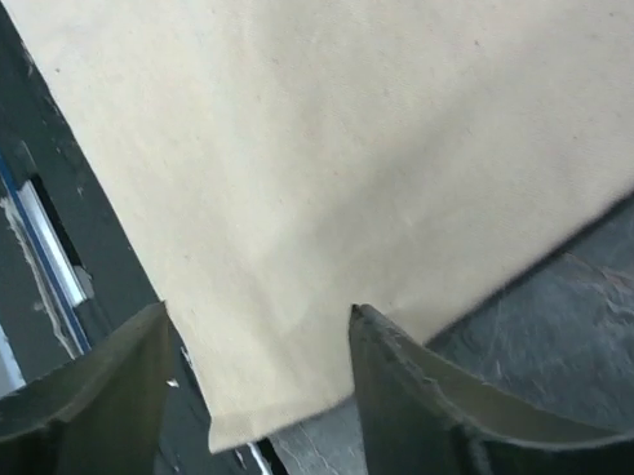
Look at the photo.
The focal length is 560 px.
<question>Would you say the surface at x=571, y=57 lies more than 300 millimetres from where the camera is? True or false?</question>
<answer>false</answer>
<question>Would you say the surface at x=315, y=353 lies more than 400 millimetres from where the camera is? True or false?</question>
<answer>false</answer>
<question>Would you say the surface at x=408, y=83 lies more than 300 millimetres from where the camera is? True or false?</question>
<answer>false</answer>
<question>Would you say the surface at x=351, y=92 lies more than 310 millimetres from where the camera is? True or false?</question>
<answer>false</answer>
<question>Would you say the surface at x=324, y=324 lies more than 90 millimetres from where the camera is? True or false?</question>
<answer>true</answer>
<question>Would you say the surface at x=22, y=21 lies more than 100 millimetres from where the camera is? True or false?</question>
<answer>true</answer>
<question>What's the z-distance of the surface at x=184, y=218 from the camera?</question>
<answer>208 millimetres</answer>
